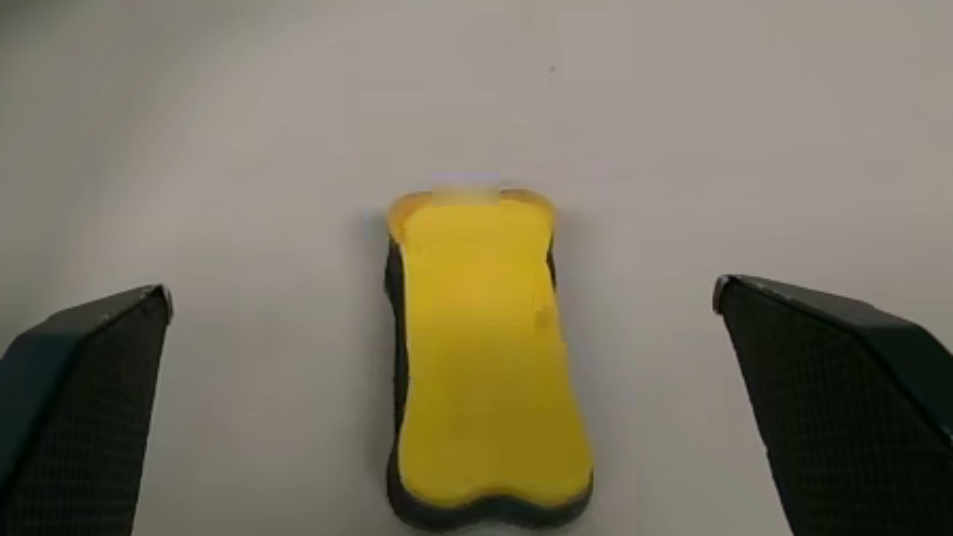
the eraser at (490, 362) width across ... 3.4 centimetres.
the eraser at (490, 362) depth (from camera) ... 16.3 centimetres.
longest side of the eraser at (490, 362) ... 6.9 centimetres.
